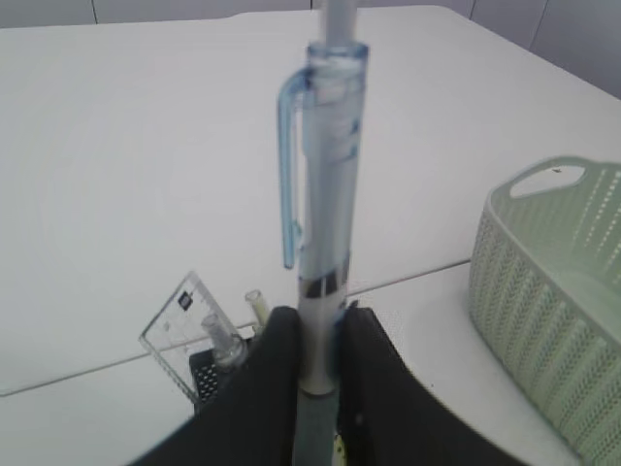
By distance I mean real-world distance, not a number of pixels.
Q: Give an estimate of the distance between the point at 457,301 and the point at 345,162.
A: Around 10.9 inches.
Q: Is it the point at 345,162 or the point at 7,27 that's farther from the camera?
A: The point at 7,27.
Q: What is the distance between the point at 412,270 and the point at 343,193, measured point to point?
A: Around 11.0 inches.
Q: Let me know whether the point at 184,31 is farther from the camera than 40 inches.
A: No.
Q: Estimate, in the real 3D scene, the distance from the point at 184,31 to the point at 7,27.
A: Around 10.7 inches.
Q: Tell me how far into the scene the point at 412,270 sits, measured from the camera.
A: Around 14.3 inches.
